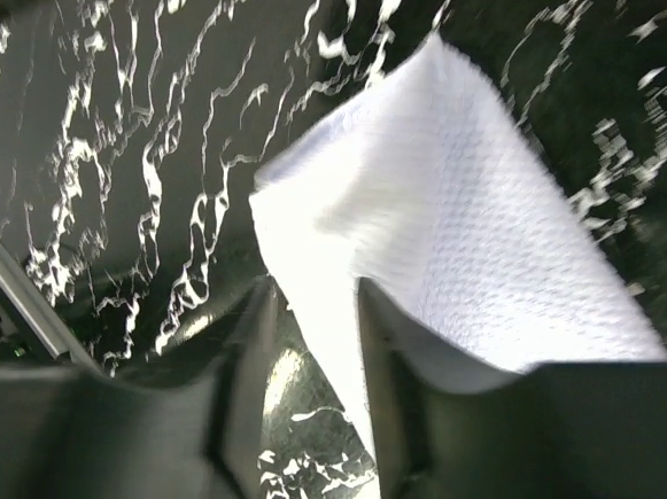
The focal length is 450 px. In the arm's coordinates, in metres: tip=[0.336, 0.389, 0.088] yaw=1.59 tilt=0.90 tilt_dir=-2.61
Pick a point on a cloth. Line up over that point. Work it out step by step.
Cloth: at (416, 189)
Spot straight below the gripper: (386, 258)
Gap right in the picture ≈ 0.013 m
Gap up in the picture ≈ 0.031 m
Picture right, in the arm's axes = (cos(yaw), sin(yaw)) = (cos(1.59), sin(1.59)) = (-0.019, 1.000)
Picture up, in the arm's axes = (-sin(yaw), cos(yaw)) = (-1.000, -0.019)
Move = gap right * picture right + gap up * picture up = 0.013 * (-0.019, 1.000) + 0.031 * (-1.000, -0.019) = (-0.031, 0.012) m
New position = tip + move = (0.336, 0.389) + (-0.031, 0.012) = (0.305, 0.401) m
Distance to move = sqrt((-0.031)^2 + 0.012^2) = 0.033 m
Lined up before the move (within 0.02 m)? 0.033 >= 0.02, so no
